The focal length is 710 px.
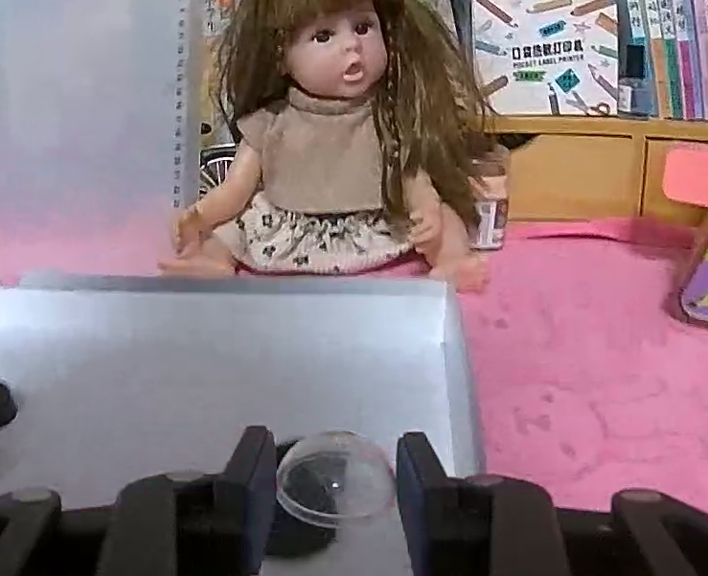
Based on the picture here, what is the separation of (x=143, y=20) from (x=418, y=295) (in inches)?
11.71

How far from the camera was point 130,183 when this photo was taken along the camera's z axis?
497mm

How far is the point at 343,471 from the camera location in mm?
277

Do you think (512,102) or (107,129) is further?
(512,102)

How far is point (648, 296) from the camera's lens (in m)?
0.44

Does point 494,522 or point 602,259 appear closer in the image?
point 494,522

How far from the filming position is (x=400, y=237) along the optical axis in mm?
496

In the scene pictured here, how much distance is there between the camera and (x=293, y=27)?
428 millimetres

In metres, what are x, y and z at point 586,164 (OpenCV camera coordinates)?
(0.185, -0.097, 0.540)

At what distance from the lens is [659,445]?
29.2 cm

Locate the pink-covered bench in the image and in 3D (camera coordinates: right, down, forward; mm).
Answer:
(677,431), at (148, 66, 299)

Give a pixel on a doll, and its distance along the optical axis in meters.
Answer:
(332, 144), 0.474 meters

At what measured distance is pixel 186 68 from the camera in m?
0.49

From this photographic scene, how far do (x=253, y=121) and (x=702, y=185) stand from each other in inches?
11.91

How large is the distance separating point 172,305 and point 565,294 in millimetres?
245

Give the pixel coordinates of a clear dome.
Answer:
(335, 476)

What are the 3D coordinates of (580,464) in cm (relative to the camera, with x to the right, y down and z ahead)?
(9.5, 7.4, 28.4)

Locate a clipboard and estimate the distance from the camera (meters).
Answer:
[69,77], 0.497 meters

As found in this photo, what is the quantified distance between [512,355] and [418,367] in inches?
2.15

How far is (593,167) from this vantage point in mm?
541

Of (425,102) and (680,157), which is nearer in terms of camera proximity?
(680,157)
